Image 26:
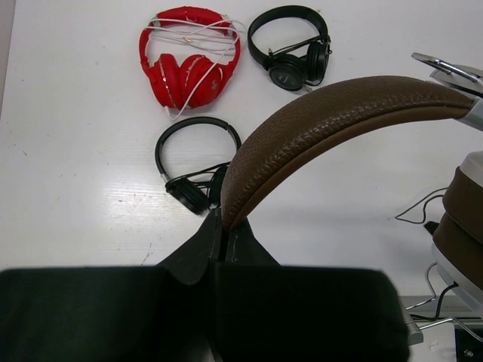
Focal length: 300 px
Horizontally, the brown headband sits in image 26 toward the right.
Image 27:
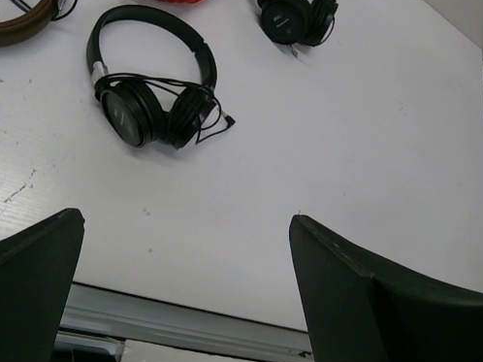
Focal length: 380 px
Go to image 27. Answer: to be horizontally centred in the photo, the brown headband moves right.
